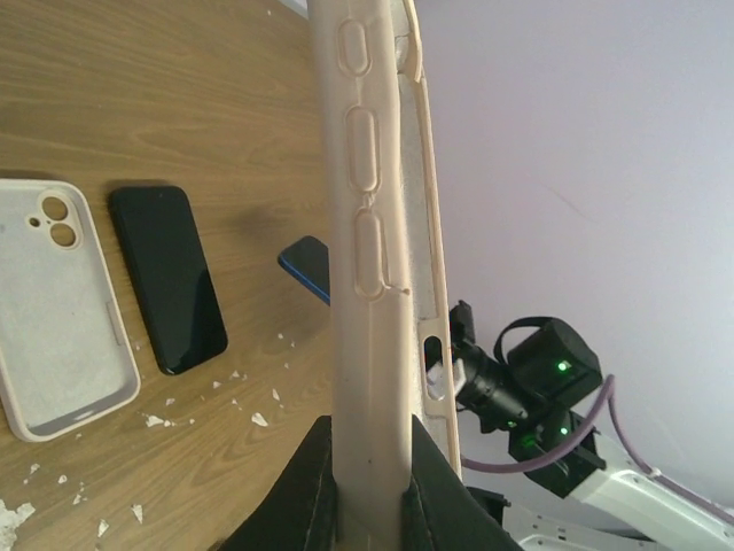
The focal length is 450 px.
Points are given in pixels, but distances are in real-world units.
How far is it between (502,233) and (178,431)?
59.3 cm

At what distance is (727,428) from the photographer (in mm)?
692

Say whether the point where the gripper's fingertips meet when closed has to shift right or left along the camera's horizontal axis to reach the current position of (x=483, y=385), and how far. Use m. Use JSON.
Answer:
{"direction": "right", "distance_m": 0.112}

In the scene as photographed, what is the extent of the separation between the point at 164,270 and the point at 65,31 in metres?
0.184

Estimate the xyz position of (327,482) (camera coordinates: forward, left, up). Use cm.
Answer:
(6.9, 0.6, -3.1)

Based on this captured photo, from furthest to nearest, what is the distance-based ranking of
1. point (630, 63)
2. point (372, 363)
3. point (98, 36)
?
point (630, 63) > point (98, 36) > point (372, 363)

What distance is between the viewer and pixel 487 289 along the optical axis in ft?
2.574

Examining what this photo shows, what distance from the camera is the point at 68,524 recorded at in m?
0.260

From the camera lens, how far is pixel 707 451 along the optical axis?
0.712m

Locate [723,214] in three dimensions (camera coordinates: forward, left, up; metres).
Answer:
(0.638, -0.513, 0.095)

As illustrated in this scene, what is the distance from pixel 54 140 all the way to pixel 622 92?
27.98 inches

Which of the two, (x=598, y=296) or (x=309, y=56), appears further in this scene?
(x=598, y=296)

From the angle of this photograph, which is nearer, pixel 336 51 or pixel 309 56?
pixel 336 51

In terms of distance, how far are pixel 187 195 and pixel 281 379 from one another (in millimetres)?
202

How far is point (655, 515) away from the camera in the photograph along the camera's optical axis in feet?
1.441

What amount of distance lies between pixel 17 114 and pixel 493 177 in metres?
0.638

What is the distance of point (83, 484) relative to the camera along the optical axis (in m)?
0.271

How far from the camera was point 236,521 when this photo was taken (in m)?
0.371

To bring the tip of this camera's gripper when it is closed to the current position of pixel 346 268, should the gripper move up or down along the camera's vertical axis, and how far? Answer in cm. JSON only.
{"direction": "up", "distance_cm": 3.6}

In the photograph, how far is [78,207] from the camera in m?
0.299

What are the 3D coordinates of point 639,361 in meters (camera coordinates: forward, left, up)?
(0.720, -0.442, -0.130)

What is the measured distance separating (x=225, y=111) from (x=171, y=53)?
7.3cm

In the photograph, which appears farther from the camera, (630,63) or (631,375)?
(631,375)

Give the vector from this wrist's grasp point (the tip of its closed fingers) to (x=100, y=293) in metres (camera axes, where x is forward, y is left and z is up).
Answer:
(0.207, 0.180, 0.025)

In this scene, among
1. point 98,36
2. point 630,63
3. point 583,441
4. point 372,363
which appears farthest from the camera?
point 630,63

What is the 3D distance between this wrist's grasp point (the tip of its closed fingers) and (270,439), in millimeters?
365

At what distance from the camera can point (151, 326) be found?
33.0cm
